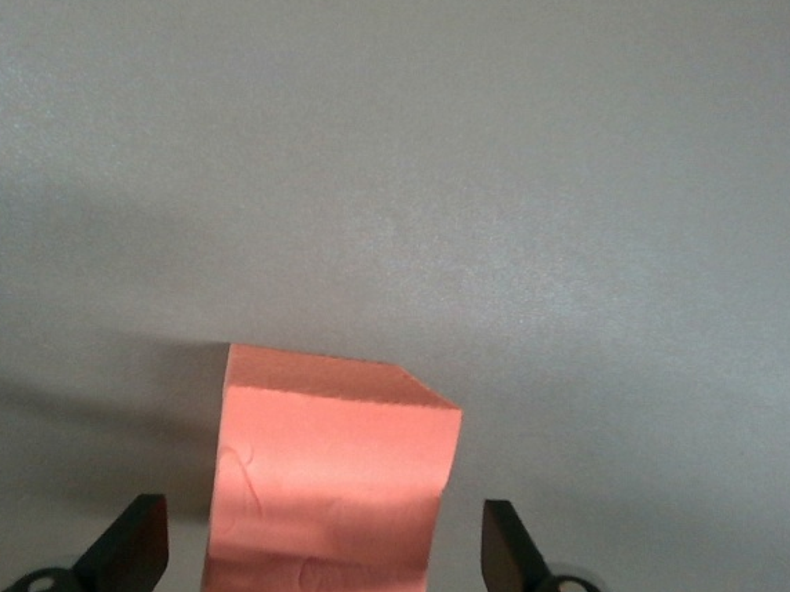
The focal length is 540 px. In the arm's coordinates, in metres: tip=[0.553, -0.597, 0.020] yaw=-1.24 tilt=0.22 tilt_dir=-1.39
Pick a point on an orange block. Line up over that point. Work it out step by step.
Orange block: at (334, 456)
Spot straight below the gripper: (325, 529)
Gap right in the picture ≈ -0.002 m
Gap up in the picture ≈ 0.037 m
Picture right, in the arm's axes = (cos(yaw), sin(yaw)) = (cos(-1.24), sin(-1.24)) = (0.325, -0.946)
Picture up, in the arm's axes = (-sin(yaw), cos(yaw)) = (0.946, 0.325)
Move = gap right · picture right + gap up · picture up = -0.002 · (0.325, -0.946) + 0.037 · (0.946, 0.325) = (0.034, 0.014) m
Goal = tip + move = (0.553, -0.597) + (0.034, 0.014) = (0.587, -0.583) m
Distance to move = √(0.034² + 0.014²) = 0.037 m
Lined up already (within 0.02 m)? 0.037 ≥ 0.02, so no
